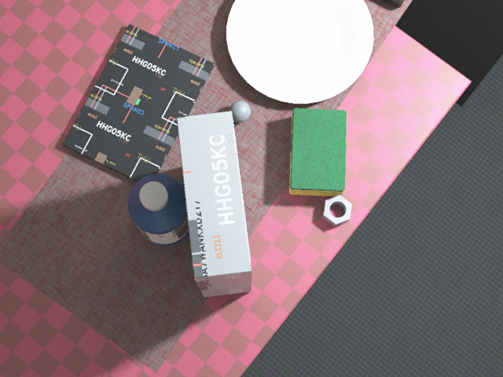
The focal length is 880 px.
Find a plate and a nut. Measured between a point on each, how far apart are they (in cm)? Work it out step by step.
Plate: pixel (299, 45), depth ≈ 113.2 cm
Nut: pixel (343, 204), depth ≈ 107.8 cm
Offset in the image plane ≈ 21.0 cm
Depth offset = 113.2 - 107.8 = 5.4 cm
Distance = sqrt(offset in the image plane^2 + depth offset^2) = sqrt(21.0^2 + 5.4^2) = 21.7 cm
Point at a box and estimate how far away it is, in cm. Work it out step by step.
Location: (214, 204)
Edges: (186, 207), (242, 201)
Size in pixels = sqrt((242 - 186)^2 + (207 - 201)^2) = 56 px
True size ≈ 5.7 cm
Distance = focal length * true size / size in pixels = 880 * 5.7 / 56 = 89.6 cm
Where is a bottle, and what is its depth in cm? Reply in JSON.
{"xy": [159, 209], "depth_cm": 95.3}
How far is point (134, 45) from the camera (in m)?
1.126
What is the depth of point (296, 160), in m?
1.066
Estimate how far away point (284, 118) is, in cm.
111.5
